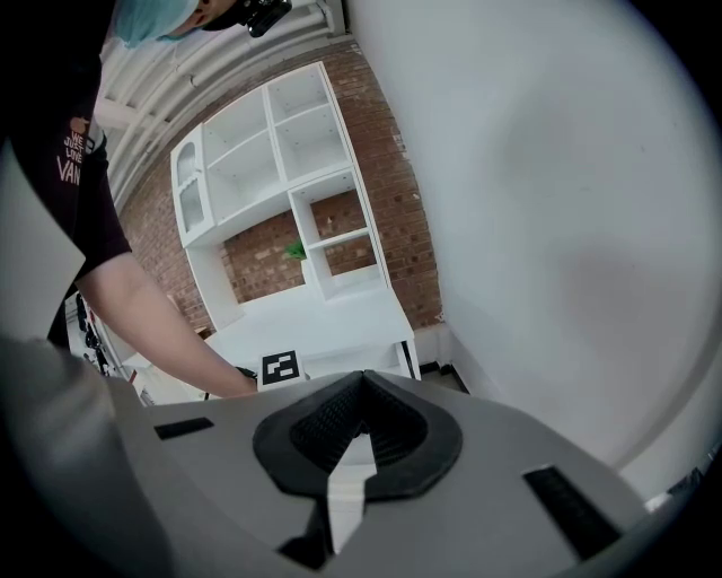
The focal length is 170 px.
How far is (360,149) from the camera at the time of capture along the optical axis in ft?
2.717

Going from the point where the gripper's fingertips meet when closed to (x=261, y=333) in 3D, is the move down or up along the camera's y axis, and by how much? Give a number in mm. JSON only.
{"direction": "down", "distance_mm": 139}

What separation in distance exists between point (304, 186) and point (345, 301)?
19.57 inches

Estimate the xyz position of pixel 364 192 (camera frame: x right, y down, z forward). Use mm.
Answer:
(14, -360, 611)

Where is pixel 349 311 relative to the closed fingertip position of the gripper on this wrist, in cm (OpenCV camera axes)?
(-3.5, 3.6, 48.0)

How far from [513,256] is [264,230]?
1212mm

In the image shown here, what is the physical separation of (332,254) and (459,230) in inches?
26.73

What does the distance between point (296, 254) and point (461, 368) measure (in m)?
1.138

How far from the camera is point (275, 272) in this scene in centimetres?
102.9

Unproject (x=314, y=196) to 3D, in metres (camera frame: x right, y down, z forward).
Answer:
(-0.228, -0.429, 0.756)

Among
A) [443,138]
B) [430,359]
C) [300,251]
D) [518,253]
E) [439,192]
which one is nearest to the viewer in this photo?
[518,253]

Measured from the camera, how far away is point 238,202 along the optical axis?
2.678ft

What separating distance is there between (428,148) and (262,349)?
1.010 m

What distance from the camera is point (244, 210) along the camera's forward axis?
635 mm

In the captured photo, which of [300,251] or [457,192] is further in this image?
[300,251]

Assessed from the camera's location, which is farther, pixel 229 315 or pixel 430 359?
pixel 430 359

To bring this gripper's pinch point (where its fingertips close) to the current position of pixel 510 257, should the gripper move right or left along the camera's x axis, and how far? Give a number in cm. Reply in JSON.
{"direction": "right", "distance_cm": 42.3}

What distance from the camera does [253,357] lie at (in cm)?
43.8

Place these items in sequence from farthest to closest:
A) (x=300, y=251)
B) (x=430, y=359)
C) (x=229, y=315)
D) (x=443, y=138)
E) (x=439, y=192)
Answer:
1. (x=430, y=359)
2. (x=229, y=315)
3. (x=300, y=251)
4. (x=439, y=192)
5. (x=443, y=138)

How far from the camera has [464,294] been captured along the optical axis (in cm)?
71.2

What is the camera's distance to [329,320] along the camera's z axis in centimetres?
56.0

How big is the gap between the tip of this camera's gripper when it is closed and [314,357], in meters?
0.319

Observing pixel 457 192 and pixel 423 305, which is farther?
pixel 423 305

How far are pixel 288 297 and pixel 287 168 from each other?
696 mm

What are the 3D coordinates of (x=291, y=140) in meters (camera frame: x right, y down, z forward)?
(-0.354, -0.736, 0.674)

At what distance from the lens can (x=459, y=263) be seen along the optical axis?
69.0 cm

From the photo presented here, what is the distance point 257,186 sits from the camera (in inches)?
32.48
